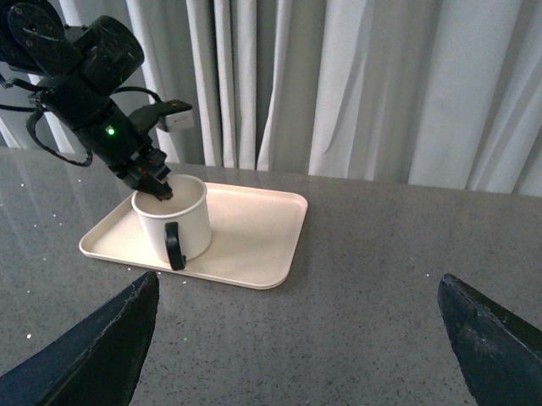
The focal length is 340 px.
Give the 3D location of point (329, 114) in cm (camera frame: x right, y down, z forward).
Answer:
(10.1, -16.0, 58.3)

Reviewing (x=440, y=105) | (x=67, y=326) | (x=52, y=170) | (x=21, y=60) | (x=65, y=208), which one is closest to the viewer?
(x=21, y=60)

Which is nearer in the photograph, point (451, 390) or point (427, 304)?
point (451, 390)

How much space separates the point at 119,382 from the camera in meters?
0.079

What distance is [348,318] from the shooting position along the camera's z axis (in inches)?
15.03

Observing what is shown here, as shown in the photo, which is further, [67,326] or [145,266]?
[145,266]

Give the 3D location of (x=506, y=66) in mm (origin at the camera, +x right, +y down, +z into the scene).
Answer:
(347, -208, 492)

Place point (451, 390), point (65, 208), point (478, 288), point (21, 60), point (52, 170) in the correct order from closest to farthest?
point (21, 60), point (451, 390), point (478, 288), point (65, 208), point (52, 170)

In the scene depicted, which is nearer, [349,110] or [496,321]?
[496,321]

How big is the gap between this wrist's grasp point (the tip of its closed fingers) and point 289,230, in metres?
0.426

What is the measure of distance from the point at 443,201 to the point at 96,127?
0.551 meters

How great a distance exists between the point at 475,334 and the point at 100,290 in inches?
17.26

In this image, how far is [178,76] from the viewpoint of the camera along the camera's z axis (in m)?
0.662

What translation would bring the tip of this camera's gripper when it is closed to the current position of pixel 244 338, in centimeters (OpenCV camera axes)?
(-3.7, 11.9, 26.1)

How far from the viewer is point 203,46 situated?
587 millimetres

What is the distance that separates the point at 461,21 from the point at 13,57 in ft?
1.770

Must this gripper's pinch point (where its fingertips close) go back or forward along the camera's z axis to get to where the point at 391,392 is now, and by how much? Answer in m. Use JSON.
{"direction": "forward", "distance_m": 0.208}

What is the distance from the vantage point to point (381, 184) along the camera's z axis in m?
0.651

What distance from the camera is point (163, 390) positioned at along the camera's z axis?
1.032 feet

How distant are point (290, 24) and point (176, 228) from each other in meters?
0.367

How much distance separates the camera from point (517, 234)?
0.512 meters

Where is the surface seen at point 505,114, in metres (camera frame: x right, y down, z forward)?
(0.368, -0.146, 0.526)

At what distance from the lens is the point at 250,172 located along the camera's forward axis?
2.291 ft

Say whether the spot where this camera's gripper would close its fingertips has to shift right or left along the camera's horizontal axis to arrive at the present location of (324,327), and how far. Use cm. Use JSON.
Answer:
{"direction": "right", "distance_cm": 5.1}

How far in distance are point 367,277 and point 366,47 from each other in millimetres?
333

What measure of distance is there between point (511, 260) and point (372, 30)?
0.381 m

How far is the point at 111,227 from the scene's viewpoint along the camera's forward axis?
1.750ft
